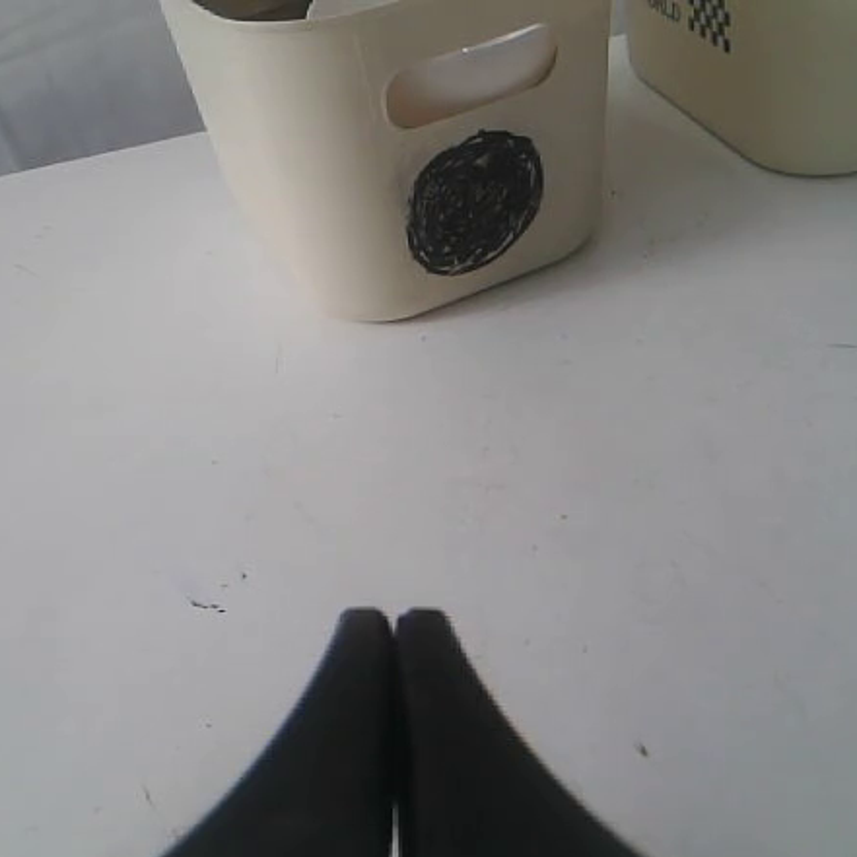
Input: will need to grip the black scribbled circle at <475, 199>, how wide is it
Measure in mm. Roughly is fine. Write numbers in words.
Output: Sixty-nine millimetres.
Input: Camera-to-circle bin at <403, 203> range? Measure in mm. Roughly is fine. Write numbers in words.
Output: Four hundred eighteen millimetres.
